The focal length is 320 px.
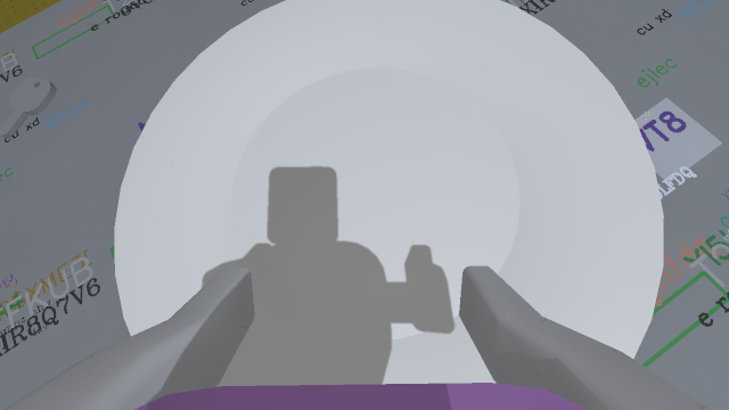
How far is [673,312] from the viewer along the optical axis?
139 millimetres

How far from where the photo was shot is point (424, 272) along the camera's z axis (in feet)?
0.49

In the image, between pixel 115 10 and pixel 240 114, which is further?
pixel 115 10

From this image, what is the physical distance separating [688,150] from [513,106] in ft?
0.28

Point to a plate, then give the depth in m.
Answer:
(390, 189), 0.164 m

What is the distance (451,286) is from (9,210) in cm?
24.9

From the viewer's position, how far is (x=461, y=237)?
153 millimetres

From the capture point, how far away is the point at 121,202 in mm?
163

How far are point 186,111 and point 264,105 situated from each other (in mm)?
42

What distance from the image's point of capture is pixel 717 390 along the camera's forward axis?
129 mm

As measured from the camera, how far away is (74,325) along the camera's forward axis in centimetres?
16.2

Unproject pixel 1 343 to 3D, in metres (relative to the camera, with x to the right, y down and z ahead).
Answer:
(-0.182, 0.070, 0.163)

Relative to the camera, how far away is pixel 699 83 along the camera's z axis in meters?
0.17

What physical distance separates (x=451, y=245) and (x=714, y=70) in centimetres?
17.0

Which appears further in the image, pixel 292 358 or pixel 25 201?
pixel 25 201

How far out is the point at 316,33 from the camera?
0.19 m

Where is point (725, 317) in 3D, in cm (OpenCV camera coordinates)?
(15.2, 4.7, 13.7)

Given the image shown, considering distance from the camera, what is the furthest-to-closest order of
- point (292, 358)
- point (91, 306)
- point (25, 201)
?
point (25, 201)
point (91, 306)
point (292, 358)
